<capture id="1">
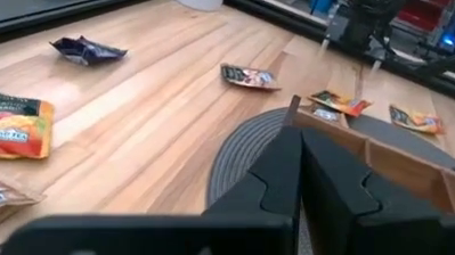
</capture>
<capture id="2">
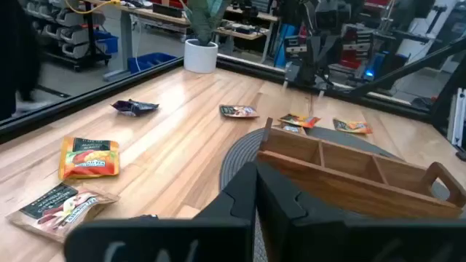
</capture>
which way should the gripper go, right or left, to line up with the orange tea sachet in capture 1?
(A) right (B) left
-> B
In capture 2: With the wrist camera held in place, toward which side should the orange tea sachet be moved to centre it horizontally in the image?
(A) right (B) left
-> A
